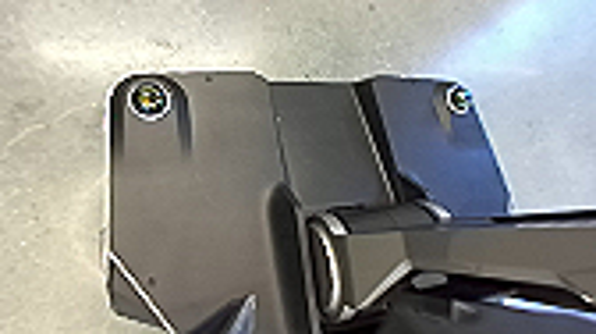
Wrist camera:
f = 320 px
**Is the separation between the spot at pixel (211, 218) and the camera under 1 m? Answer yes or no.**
yes

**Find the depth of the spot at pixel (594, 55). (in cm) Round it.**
The depth is 135 cm.

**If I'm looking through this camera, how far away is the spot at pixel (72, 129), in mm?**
Estimated at 672 mm.

